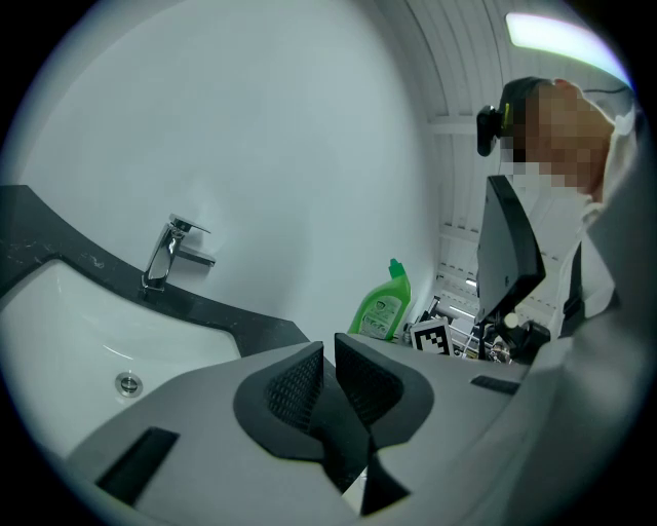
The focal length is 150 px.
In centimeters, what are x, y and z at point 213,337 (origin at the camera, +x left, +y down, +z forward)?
(25.6, 17.0, 27.3)

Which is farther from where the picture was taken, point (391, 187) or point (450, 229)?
point (450, 229)

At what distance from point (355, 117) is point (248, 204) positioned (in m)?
0.56

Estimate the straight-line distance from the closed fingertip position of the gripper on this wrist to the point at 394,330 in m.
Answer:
0.22

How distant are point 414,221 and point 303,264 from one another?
1.13m

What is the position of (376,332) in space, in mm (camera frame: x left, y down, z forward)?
(-91, 140, 278)

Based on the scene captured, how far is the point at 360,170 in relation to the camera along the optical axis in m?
0.62

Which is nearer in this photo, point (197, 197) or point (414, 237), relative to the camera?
point (197, 197)

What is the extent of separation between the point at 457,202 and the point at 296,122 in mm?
2316

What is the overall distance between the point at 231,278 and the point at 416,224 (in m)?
1.46

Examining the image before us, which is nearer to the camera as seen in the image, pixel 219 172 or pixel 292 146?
pixel 219 172

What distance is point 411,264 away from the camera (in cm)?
153.8

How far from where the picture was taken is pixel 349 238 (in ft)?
2.34

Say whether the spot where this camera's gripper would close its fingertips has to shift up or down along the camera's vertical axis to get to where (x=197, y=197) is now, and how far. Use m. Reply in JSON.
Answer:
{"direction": "up", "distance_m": 0.202}

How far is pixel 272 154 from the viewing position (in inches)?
14.66

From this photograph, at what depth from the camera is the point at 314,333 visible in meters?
0.77

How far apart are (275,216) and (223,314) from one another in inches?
12.52

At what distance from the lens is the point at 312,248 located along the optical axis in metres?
0.58

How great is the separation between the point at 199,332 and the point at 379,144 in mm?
980

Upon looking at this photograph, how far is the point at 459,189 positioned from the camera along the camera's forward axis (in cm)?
151.4

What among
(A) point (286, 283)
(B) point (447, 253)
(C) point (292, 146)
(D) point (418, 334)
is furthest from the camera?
(B) point (447, 253)

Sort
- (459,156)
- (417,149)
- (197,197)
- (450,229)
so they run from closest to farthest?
(197,197), (417,149), (459,156), (450,229)

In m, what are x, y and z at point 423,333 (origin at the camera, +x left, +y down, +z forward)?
(-0.147, 0.115, 0.208)

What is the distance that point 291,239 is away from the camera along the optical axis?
51.0cm

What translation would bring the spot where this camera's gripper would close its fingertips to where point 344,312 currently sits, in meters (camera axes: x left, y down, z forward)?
(-0.081, 0.262, 0.789)

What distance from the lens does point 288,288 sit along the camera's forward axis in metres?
0.56

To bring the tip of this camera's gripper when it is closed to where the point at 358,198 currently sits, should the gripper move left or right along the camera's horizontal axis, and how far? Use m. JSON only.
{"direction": "right", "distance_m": 0.125}
